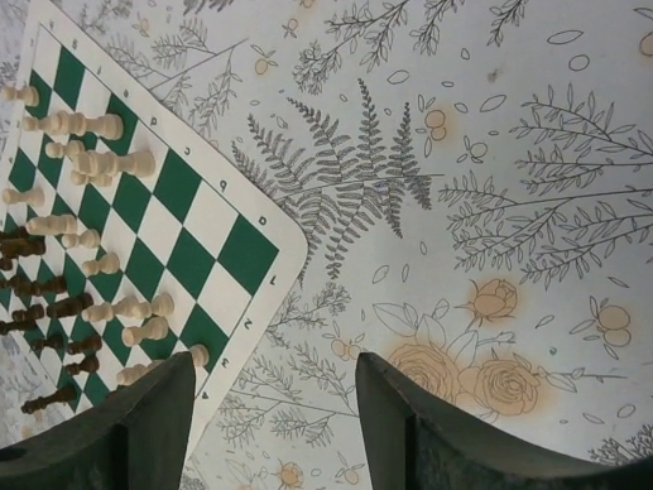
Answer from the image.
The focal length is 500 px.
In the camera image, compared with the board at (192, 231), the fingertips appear lower.
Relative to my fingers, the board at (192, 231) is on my left.
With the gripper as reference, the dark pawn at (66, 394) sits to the left.
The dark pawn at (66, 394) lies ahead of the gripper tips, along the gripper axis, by 6.1 inches.
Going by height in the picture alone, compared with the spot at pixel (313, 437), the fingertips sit higher.
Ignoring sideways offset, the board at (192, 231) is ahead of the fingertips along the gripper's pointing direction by 6.5 inches.
